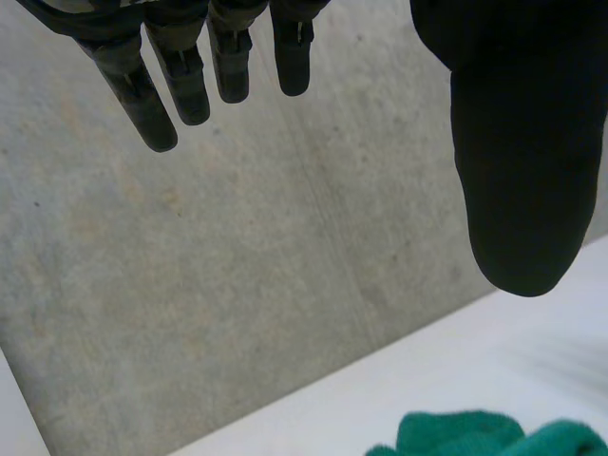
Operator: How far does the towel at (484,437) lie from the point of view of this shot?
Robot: ~33.6 centimeters
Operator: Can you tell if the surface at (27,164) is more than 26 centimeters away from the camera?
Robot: Yes
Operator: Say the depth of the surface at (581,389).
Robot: ~45.0 centimeters
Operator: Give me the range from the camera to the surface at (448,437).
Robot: ~37.2 centimeters
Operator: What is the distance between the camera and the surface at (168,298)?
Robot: ~63.8 centimeters
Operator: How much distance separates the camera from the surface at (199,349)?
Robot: ~64.9 centimeters
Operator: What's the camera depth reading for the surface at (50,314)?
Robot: ~59.9 centimeters
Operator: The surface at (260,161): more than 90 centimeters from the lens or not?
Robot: No
